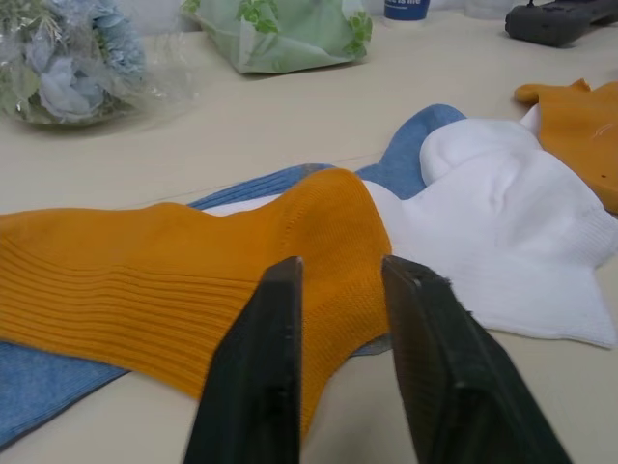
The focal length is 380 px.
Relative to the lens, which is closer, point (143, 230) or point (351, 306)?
point (351, 306)

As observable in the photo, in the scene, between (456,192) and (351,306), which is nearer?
(351,306)

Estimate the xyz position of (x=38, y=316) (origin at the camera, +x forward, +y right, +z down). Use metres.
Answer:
(0.142, -0.101, 0.032)

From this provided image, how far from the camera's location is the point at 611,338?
0.485 feet

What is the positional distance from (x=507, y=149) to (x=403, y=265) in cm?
15.9

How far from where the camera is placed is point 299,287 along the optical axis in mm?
81

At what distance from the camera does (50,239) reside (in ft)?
0.568

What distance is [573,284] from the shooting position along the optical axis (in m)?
0.166

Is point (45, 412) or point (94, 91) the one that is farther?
point (94, 91)

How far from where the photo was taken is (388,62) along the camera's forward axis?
42.0 centimetres

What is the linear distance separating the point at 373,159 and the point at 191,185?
0.388 feet

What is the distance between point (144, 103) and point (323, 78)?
0.570ft

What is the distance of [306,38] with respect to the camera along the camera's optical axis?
0.373 meters

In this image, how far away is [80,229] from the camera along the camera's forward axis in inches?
7.10

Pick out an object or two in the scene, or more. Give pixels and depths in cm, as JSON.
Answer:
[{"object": "blue sock", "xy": [48, 405], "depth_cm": 12.3}]

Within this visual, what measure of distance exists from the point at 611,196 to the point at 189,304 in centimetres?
23.1

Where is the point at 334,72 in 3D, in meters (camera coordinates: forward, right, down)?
(0.393, 0.029, -0.165)

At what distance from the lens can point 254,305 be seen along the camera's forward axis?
72 millimetres
